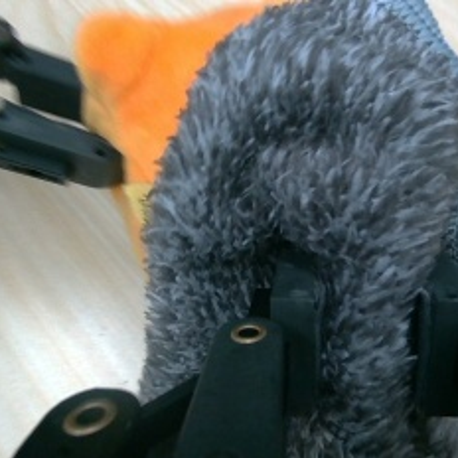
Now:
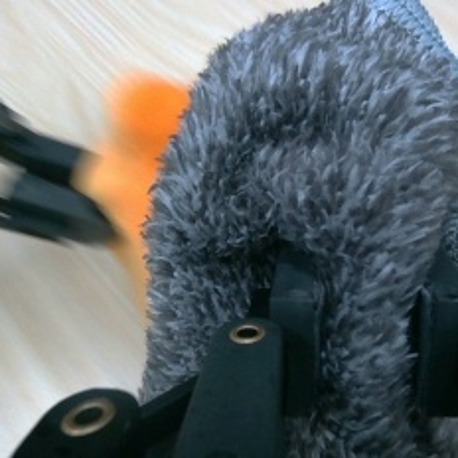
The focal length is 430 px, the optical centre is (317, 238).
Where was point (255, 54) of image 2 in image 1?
moved
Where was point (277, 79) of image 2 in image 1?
moved
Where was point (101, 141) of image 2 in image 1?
[77, 63]
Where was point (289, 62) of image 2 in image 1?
moved
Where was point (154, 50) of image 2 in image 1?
out of view
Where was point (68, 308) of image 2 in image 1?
[42, 247]
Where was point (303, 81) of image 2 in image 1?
moved
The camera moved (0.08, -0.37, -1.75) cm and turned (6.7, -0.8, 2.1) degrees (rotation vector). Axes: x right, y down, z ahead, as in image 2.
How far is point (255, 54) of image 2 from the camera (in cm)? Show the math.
Same point in image 1: it moved, so can't triangulate
Estimated depth ≈ 8.1 cm
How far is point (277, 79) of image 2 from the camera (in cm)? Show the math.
Same point in image 1: it moved, so can't triangulate
Estimated depth ≈ 7.8 cm
